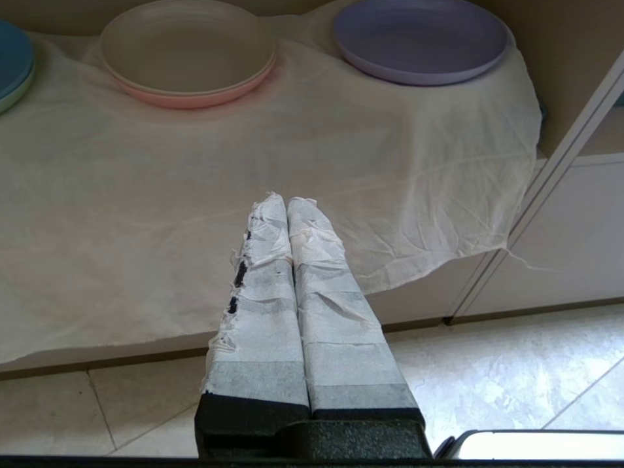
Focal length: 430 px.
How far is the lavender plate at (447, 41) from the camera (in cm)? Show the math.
Physical size ~ 19.8 cm
Edges: (335, 41), (511, 41)
Size in pixels = 511 - 335 = 176 px
Distance = focal length * physical size / size in pixels = 430 * 19.8 / 176 = 48.4 cm
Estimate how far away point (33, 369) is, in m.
0.723
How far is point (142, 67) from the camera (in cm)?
48.4
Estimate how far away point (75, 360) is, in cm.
72.2
